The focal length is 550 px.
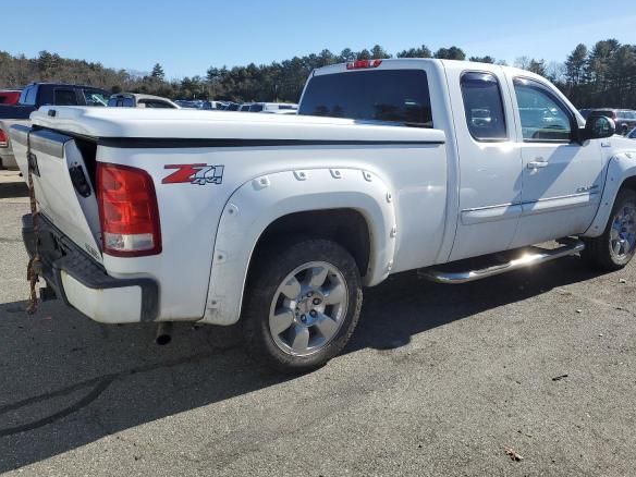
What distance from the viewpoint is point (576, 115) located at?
5119 millimetres

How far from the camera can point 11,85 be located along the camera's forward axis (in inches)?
2205

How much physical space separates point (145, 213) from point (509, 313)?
3.29m

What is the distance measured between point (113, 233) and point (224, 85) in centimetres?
7406

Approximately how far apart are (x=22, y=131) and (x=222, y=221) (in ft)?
5.90

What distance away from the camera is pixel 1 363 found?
3526mm

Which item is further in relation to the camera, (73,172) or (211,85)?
(211,85)

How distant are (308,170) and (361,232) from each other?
693mm

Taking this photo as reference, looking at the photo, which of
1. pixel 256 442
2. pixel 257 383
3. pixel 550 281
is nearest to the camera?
pixel 256 442

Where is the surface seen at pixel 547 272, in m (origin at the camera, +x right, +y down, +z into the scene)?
(2.51, 0.37, 5.94)

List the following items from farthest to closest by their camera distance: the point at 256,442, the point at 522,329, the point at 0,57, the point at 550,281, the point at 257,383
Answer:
the point at 0,57 → the point at 550,281 → the point at 522,329 → the point at 257,383 → the point at 256,442

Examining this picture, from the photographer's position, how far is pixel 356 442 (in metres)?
2.83

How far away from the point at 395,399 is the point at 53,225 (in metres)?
2.42

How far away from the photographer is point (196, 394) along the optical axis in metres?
3.24

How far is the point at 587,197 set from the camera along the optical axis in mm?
5137

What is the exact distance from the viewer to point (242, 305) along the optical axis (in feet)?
10.5

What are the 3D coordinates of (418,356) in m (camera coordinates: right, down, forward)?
(0.70, 0.82, 3.82)

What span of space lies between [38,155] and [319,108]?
2.52m

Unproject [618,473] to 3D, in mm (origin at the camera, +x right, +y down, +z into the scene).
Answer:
(1463, 1144, 2652)

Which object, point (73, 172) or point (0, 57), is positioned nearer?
point (73, 172)

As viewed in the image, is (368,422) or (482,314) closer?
(368,422)

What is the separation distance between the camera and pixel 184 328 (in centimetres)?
414

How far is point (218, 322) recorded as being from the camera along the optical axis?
3.00 meters
